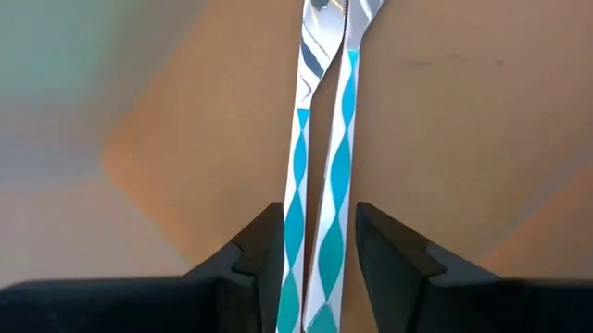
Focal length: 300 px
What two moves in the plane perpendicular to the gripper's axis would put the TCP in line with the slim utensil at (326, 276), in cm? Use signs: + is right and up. 0.3, -3.6
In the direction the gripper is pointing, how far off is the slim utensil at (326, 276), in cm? 1.2
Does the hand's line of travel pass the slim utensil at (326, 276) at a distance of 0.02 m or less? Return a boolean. false
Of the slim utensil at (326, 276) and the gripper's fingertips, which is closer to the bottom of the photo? the slim utensil at (326, 276)
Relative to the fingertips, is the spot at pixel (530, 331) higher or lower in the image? lower
